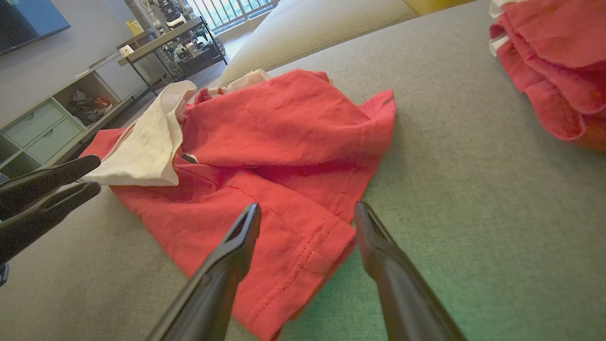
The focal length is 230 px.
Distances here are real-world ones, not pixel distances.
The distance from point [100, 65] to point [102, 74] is 0.10 m.
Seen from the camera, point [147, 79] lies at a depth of 2.54 m.
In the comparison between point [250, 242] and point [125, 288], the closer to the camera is point [250, 242].
